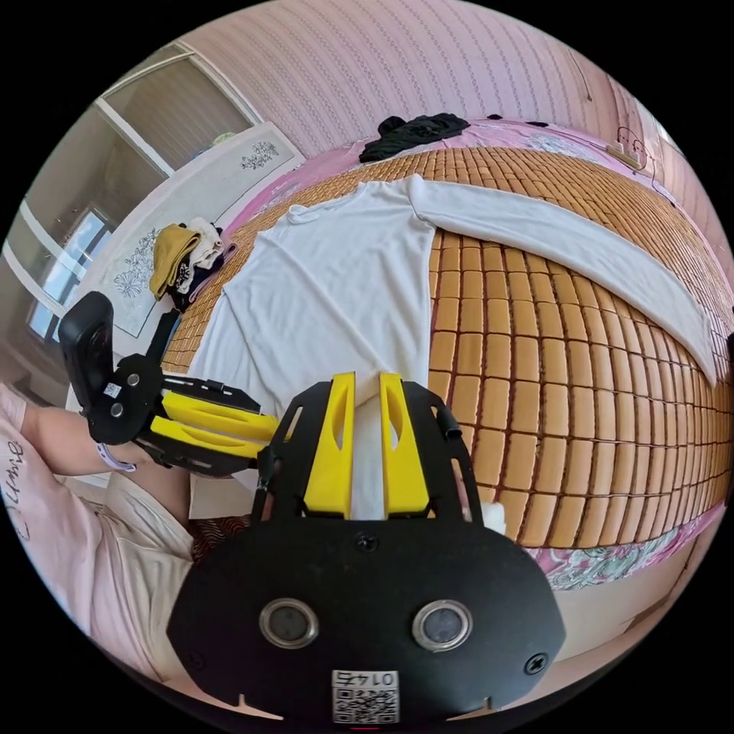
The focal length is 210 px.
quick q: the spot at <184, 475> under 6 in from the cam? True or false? false
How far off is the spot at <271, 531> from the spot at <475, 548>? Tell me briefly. Around 2.1 in.
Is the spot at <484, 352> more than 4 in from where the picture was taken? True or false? true
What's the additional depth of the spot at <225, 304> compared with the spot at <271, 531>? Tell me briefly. The gap is 13.6 in.
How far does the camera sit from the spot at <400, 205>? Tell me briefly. 12.0 in or so.
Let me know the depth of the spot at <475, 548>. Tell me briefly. The spot at <475, 548> sits about 1.6 in away.
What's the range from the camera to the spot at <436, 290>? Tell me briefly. About 8.1 in from the camera.
